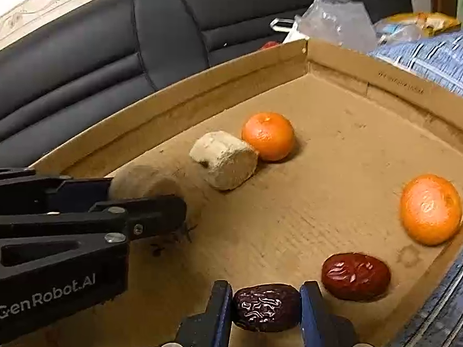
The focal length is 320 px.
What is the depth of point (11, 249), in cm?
6.7
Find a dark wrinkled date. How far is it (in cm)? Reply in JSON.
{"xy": [262, 306], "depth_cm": 11.1}
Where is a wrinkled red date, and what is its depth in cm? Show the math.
Location: (351, 276)
Endpoints: (356, 252), (356, 301)
Size in the image = 301 - 252 = 49 px
Real size ≈ 2.1 cm
Depth = focal length * real size / size in the image = 320 * 2.1 / 49 = 13.7 cm
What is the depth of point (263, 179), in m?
0.192
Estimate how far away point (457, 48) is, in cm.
30.5
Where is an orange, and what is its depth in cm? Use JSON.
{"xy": [429, 206], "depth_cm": 13.9}
